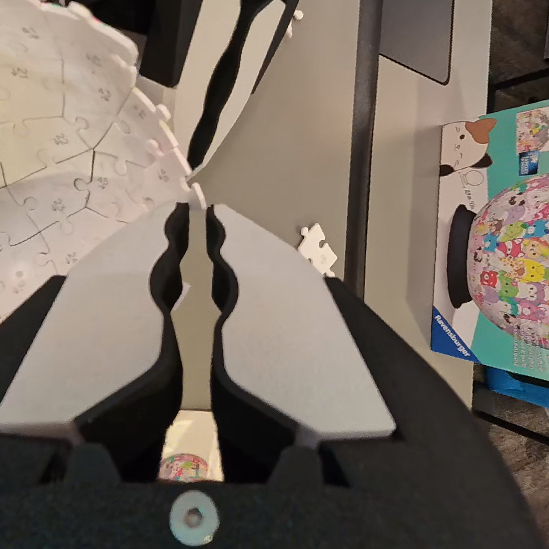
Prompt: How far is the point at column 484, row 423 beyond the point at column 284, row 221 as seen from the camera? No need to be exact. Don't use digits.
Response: one hundred sixty-one centimetres

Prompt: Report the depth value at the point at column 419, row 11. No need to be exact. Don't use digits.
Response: thirty-three centimetres

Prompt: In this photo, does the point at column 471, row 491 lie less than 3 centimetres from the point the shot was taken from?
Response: no

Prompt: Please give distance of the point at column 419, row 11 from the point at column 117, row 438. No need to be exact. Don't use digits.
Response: thirty-nine centimetres

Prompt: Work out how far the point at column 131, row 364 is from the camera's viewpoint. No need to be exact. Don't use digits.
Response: seven centimetres

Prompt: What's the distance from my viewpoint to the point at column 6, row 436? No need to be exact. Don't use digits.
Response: six centimetres

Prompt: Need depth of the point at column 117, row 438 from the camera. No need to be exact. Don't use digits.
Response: seven centimetres

